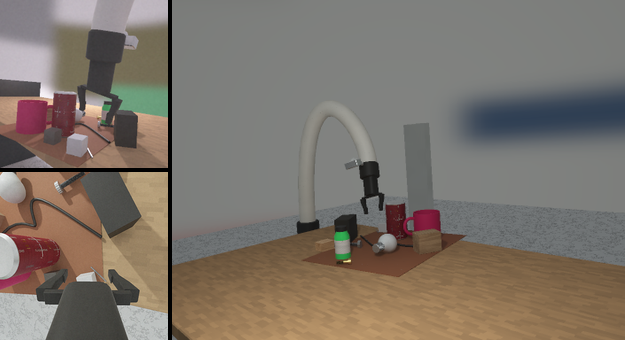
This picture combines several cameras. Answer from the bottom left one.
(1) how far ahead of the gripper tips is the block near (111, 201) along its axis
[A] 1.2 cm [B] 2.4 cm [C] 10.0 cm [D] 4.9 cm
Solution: A
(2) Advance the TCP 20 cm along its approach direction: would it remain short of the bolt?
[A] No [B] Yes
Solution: A
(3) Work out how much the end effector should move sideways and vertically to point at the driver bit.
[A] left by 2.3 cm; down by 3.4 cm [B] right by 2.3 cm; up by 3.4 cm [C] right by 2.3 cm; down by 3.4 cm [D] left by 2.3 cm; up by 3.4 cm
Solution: C
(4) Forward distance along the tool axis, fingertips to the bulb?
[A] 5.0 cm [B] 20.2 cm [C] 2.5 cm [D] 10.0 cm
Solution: D
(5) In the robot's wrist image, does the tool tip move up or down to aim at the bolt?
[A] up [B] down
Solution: A
